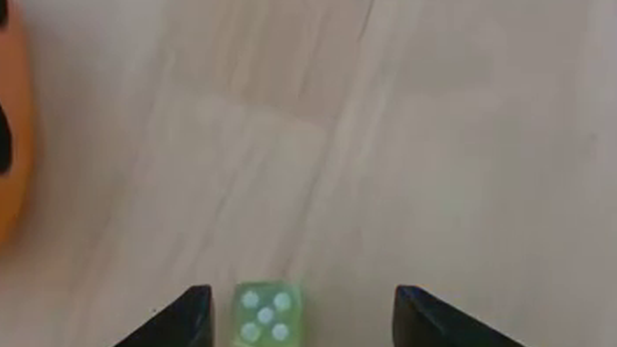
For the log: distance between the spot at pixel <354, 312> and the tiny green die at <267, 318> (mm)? approximately 21 mm
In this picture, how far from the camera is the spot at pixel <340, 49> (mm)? approximately 148 mm
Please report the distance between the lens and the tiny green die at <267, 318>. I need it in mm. approximately 124 mm
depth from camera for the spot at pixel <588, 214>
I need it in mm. approximately 142 mm
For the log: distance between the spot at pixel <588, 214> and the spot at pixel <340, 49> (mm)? approximately 71 mm
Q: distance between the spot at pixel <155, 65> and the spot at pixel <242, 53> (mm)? approximately 22 mm
